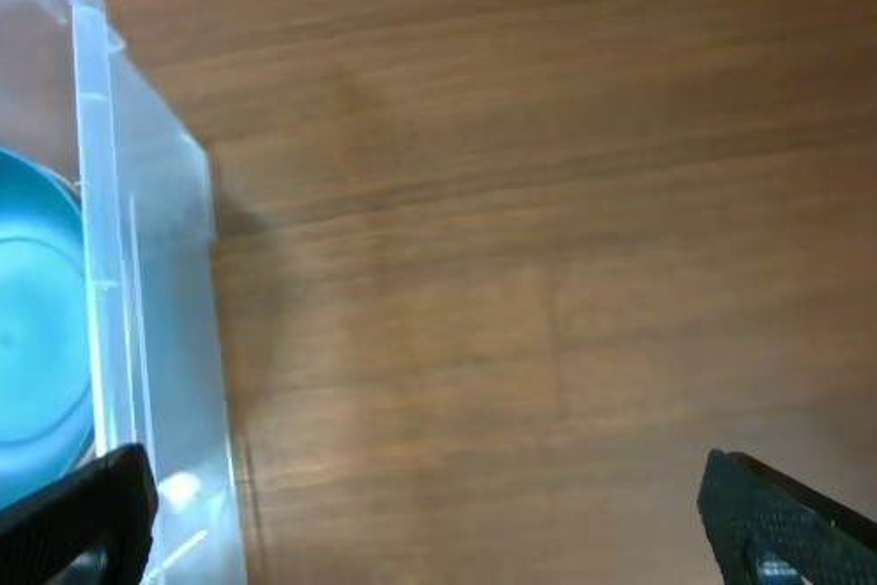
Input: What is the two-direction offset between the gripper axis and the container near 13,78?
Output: 22.0 centimetres left, 3.8 centimetres up.
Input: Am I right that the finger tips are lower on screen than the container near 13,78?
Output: Yes.
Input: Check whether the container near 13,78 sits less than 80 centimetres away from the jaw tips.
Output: Yes.
